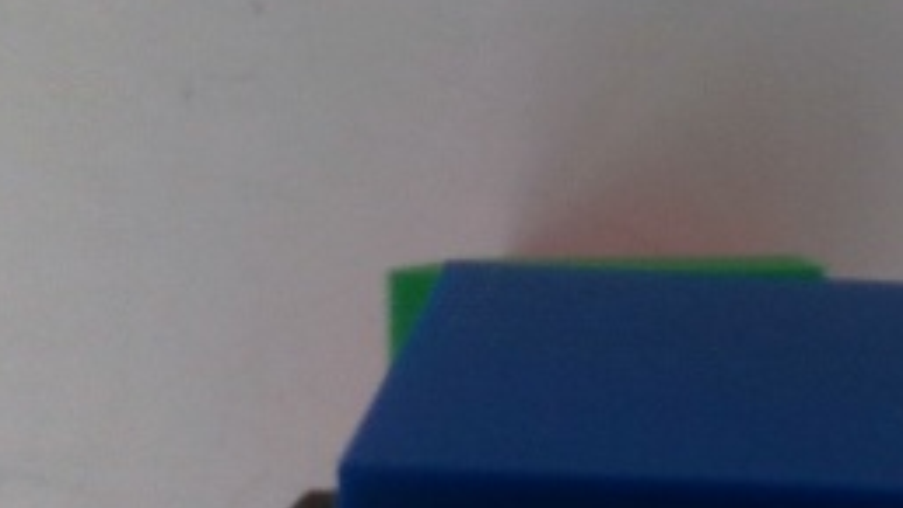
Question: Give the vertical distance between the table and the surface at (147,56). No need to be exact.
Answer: approx. 0 mm

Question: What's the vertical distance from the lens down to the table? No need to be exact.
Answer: approx. 271 mm

